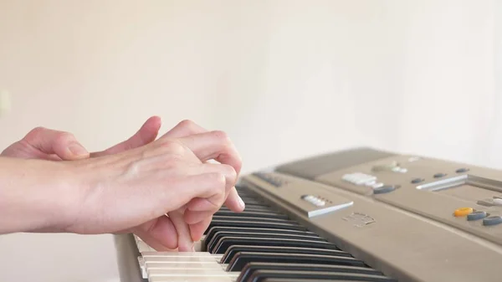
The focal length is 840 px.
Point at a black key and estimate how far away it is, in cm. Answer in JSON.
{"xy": [289, 258], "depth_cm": 53.2}
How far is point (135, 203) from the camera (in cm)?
51.0
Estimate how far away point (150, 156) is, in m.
0.53
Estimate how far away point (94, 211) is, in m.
0.50
